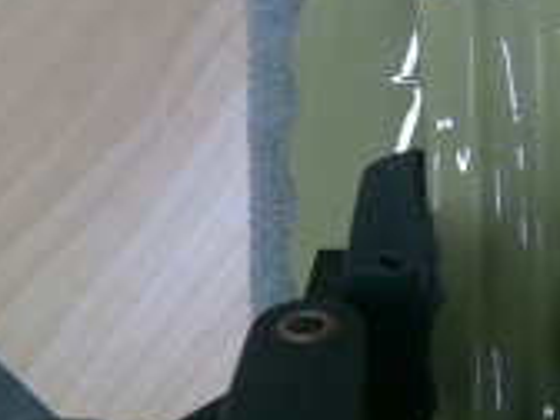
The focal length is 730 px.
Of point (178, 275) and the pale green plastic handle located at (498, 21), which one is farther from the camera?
point (178, 275)

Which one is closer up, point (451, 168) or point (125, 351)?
point (451, 168)

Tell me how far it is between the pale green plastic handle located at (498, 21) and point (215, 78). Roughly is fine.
15 centimetres

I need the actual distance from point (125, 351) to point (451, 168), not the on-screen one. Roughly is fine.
18 centimetres

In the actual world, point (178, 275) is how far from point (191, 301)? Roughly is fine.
1 centimetre

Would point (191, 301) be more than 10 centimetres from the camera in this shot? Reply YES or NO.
YES

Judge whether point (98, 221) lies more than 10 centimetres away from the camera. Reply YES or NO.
YES

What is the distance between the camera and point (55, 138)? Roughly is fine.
25 centimetres

